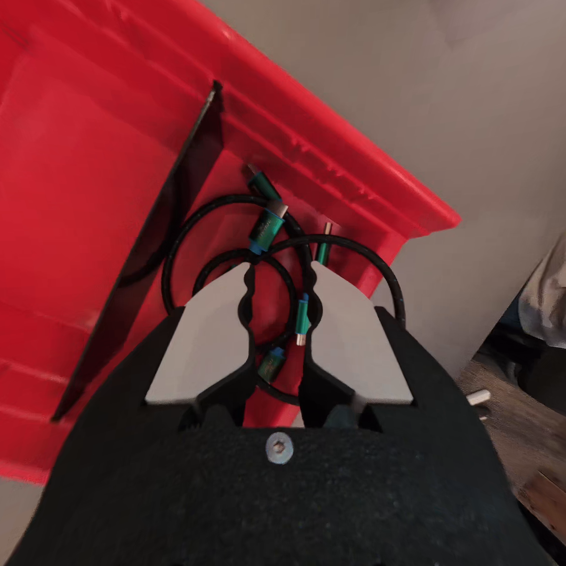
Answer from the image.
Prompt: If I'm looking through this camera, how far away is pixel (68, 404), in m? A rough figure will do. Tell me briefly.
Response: In camera coordinates, pixel (68, 404) has a depth of 0.14 m.

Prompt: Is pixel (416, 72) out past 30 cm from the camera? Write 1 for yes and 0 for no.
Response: 0

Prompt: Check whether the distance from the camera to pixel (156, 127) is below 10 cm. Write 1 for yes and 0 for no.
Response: 0

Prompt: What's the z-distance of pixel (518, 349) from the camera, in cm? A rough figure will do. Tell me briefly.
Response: The z-distance from the camera to pixel (518, 349) is 43 cm.

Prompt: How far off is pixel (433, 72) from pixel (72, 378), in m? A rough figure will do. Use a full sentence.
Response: The vector from pixel (72, 378) to pixel (433, 72) has a length of 0.34 m.

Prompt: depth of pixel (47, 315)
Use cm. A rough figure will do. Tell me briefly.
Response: Along the camera's viewing axis, pixel (47, 315) is 19 cm out.

